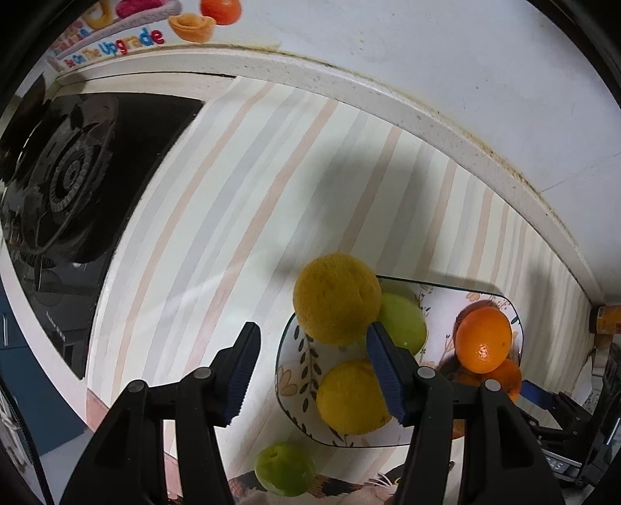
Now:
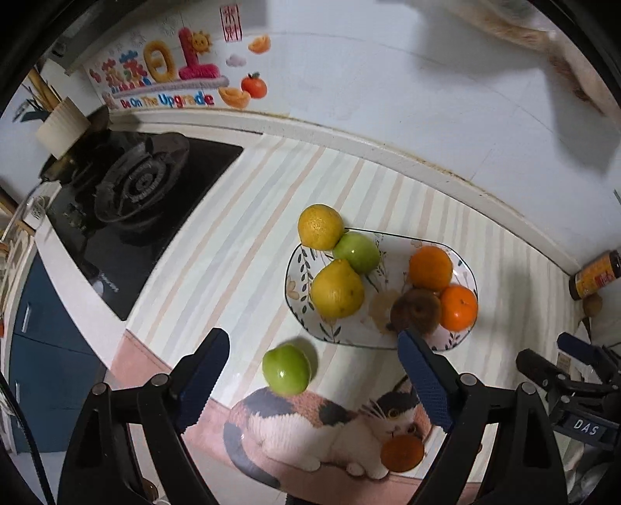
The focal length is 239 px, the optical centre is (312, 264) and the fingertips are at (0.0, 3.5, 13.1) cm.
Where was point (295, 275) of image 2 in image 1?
[292, 359]
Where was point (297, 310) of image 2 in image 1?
[296, 413]
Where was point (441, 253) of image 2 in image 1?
[500, 318]
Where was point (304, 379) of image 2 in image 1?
[308, 480]
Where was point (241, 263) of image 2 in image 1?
[208, 314]
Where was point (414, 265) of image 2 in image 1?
[466, 339]
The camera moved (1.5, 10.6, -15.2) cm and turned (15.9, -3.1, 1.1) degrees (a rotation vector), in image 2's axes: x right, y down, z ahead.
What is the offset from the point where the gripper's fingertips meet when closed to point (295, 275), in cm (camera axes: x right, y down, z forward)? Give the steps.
Match in image 1: (292, 359)
Lens distortion: small
With the camera's turn undone = (292, 359) rotated by (-15.9, 3.1, -1.1) degrees = (306, 448)
Shift in y = 448 - 275 = 173 px
Pixels from centre = 448 - 264 = 184 px
Depth = (focal length * move down - pixels from centre * move ahead) / shift = (239 * 10.6 - 184 * (-15.2)) / 173 = (2533.4 - (-2796.8)) / 173 = 5330.2 / 173 = 30.8 cm
Right of the camera = (x - centre x) * depth / focal length = (295 - 312) * 30.8 / 239 = -2.2 cm
Down from the camera = (y - centre y) * depth / focal length = (275 - 264) * 30.8 / 239 = 1.4 cm
From the fingertips = (right, down, depth) - fingertips = (-2.2, 1.4, 30.8) - (0.0, 3.5, 13.1) = (-2.2, -2.1, 17.7) cm
Is that point where the fingertips would close? no
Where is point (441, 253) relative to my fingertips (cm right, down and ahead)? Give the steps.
Match in image 1: (500, 318)
Lens distortion: too large to triangulate
Estimated depth ≈ 27.8 cm
Right of the camera ≈ 16.9 cm
Down from the camera ≈ -1.3 cm
From the fingertips = (right, down, depth) - fingertips = (16.9, -1.3, 27.8) - (0.0, 3.5, 13.1) = (16.9, -4.8, 14.7) cm
Is that point where the fingertips would close? no
